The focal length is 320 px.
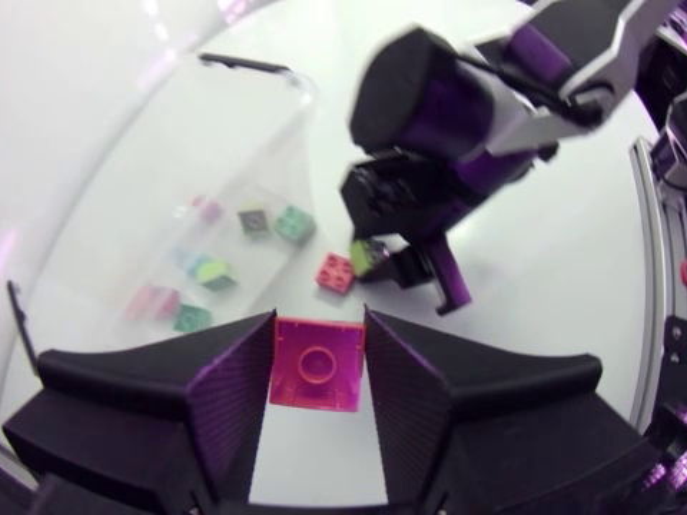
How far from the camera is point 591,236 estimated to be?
30.6 cm

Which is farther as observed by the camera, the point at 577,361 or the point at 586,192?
the point at 586,192

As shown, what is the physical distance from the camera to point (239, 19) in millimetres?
672

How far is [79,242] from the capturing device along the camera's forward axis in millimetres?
398

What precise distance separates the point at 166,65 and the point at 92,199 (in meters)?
0.34

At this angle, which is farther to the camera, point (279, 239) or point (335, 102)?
point (335, 102)

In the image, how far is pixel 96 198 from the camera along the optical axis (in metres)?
0.43

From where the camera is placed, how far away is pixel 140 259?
0.37 metres

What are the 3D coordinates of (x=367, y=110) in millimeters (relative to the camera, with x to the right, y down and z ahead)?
(13, -76, 157)

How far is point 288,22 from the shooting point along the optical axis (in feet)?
1.85

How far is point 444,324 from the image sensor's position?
0.30 metres

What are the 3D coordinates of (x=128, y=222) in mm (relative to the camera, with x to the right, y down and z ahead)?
(-312, -46, 395)

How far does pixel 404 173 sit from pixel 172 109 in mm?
504

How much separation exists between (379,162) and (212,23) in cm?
73.5

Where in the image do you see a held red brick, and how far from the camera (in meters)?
(315, 375), 0.107 meters

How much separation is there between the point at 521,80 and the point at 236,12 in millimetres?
855

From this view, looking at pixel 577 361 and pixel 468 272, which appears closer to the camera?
pixel 577 361

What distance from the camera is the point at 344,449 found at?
0.26 meters
